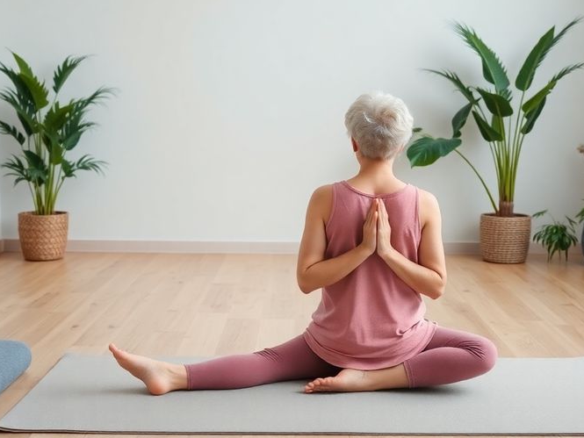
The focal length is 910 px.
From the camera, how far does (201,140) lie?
16.8 feet

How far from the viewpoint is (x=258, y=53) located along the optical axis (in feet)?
16.6

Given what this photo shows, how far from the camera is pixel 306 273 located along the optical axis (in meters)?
2.49

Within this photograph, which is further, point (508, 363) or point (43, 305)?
point (43, 305)

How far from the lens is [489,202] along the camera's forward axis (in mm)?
5156

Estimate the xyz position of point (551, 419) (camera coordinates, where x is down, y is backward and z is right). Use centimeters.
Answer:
(52, -237, 68)

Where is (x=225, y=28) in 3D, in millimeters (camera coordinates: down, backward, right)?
(-1064, -5052, -373)

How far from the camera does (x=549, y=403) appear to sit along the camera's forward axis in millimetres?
2495

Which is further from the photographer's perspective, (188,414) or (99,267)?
(99,267)

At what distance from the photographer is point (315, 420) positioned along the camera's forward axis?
7.67 feet

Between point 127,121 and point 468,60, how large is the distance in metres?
1.94

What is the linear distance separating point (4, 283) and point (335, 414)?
2.38 meters

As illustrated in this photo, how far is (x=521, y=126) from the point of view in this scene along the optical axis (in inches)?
196

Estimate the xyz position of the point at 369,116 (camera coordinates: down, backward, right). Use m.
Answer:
(-0.28, -2.43, 0.21)

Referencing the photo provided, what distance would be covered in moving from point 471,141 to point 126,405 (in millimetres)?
3170

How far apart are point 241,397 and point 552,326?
1478 millimetres

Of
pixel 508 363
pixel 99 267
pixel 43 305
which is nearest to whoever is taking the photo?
pixel 508 363

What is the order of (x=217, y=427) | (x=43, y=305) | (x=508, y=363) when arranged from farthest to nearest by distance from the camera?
1. (x=43, y=305)
2. (x=508, y=363)
3. (x=217, y=427)

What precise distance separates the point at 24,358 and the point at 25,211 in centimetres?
256

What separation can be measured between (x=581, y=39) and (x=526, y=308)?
1948 mm

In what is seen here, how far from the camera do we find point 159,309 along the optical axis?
12.2 ft

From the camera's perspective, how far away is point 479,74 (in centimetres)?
505

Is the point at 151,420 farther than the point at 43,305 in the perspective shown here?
No
